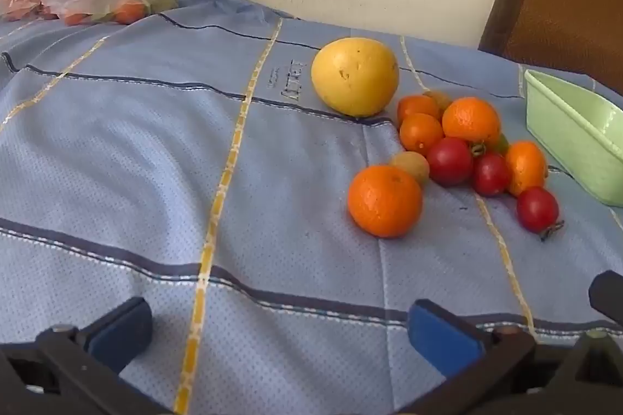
Prompt: If the blue cloth at (60, 192) were picked up and set down at the orange at (385, 202), which way would it have moved across the image: left or right?
Response: right

Prompt: With fingers that open to 2.6 centimetres, is the orange at (385, 202) narrow enough for the gripper to close around it? Return a boolean.
Response: false

Prompt: To bring the pale green tray at (607, 152) to the blue cloth at (60, 192), is the motion to the right or to the left in the image?
Response: left

